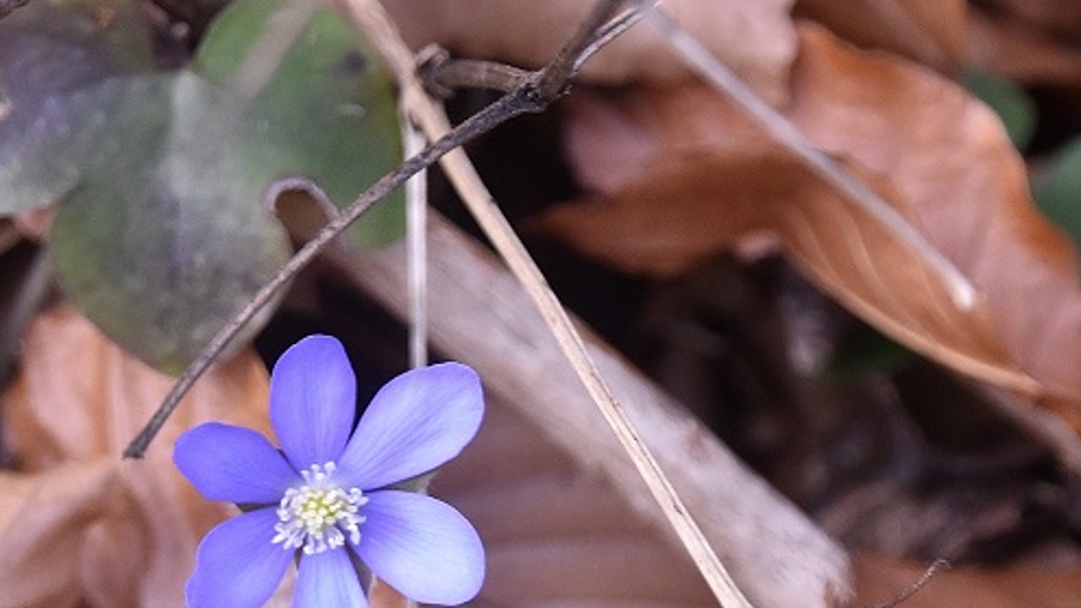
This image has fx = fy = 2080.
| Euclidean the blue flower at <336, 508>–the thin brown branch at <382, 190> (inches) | 1 |
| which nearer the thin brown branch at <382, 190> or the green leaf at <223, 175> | thin brown branch |
